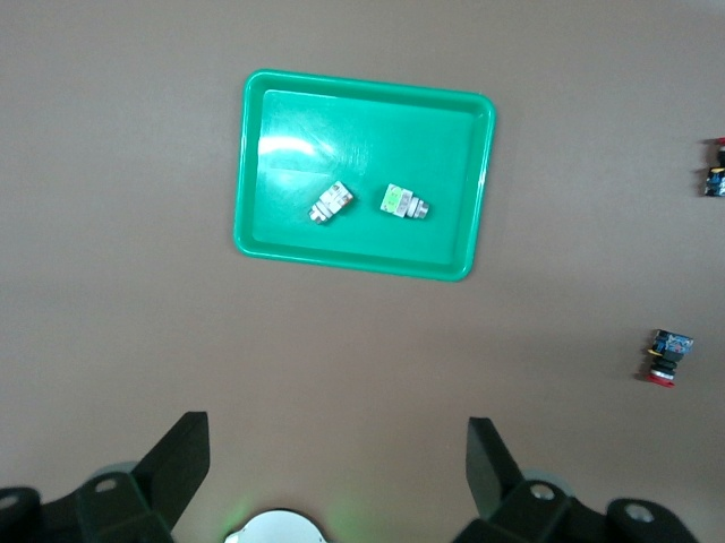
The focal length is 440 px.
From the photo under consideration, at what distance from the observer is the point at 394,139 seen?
610mm

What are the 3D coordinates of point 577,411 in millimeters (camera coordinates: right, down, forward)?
(325, 208, 671)

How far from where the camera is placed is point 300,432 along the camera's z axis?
689mm

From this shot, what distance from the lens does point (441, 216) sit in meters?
0.626

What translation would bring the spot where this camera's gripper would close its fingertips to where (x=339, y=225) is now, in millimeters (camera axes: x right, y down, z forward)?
(-28, -135, 468)

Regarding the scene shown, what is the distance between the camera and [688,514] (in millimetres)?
696

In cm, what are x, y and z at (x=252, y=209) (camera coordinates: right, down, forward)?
(-16.3, -9.5, 62.9)

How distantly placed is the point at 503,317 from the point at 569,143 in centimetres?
26.2

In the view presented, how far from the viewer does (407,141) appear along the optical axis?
61.0 cm

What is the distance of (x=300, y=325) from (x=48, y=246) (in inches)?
15.50

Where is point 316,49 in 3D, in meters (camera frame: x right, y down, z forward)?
(-0.067, -0.309, 0.593)

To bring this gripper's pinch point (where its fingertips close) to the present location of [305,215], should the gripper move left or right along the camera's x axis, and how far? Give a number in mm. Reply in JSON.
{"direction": "left", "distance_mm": 77}

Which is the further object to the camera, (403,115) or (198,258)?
(198,258)

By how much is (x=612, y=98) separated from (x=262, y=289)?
55.8 centimetres

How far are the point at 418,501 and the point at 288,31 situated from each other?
73.1cm

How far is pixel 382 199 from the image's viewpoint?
624 millimetres

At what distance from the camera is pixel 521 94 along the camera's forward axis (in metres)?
0.596

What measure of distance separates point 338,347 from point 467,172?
31.7 cm

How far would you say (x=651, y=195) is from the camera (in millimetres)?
615

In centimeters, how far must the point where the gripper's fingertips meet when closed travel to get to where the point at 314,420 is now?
55.0

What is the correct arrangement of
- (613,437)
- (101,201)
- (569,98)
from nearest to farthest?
(569,98)
(101,201)
(613,437)

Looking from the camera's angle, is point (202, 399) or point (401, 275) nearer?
point (401, 275)

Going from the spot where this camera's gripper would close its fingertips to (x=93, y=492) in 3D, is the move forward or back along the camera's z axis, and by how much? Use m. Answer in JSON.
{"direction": "back", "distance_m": 0.063}

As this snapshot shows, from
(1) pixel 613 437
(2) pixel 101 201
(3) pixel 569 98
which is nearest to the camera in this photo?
(3) pixel 569 98

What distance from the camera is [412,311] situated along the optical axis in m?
0.651

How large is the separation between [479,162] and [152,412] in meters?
0.624

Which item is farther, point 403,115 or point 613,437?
point 613,437
